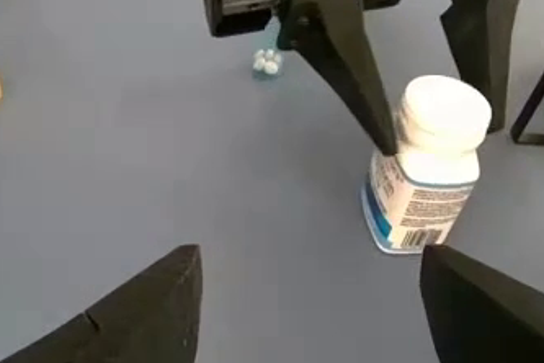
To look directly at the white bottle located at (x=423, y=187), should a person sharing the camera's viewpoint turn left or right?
right
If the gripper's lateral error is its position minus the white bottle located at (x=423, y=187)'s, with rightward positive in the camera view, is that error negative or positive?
negative
